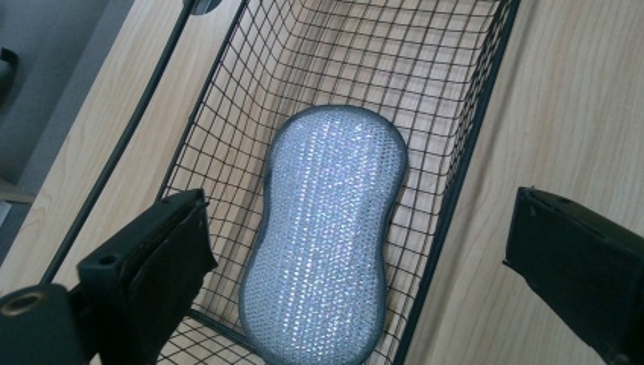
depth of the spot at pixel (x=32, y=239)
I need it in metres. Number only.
0.313
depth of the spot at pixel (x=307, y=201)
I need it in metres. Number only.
0.216
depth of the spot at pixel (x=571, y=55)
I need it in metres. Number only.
0.206
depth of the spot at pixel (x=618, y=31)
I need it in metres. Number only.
0.201
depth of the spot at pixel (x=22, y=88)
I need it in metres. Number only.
1.294
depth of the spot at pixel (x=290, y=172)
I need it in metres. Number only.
0.225
